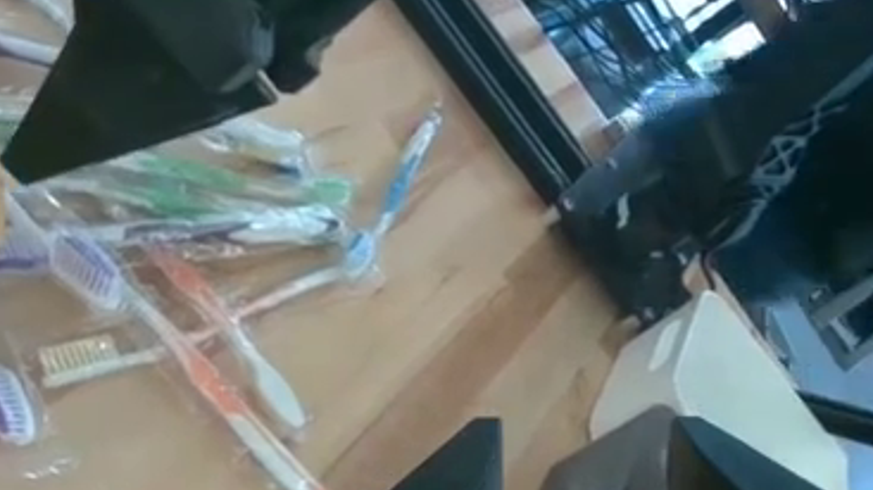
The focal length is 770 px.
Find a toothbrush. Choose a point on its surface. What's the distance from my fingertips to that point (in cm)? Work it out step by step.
Where the fingertips would meet: at (599, 439), depth ≈ 11.0 cm
Toothbrush: at (277, 396), depth ≈ 36.6 cm
Forward = object depth - fingertip depth = 36.6 - 11.0 = 25.6 cm
Right of the fingertips ≈ -13.0 cm
Down from the fingertips ≈ 2.4 cm
Distance = √(forward² + right² + down²) = √(25.6² + (-13.0)² + 2.4²) = 28.8 cm
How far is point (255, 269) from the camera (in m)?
0.390
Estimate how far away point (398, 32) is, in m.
0.578
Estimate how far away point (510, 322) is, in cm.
52.1
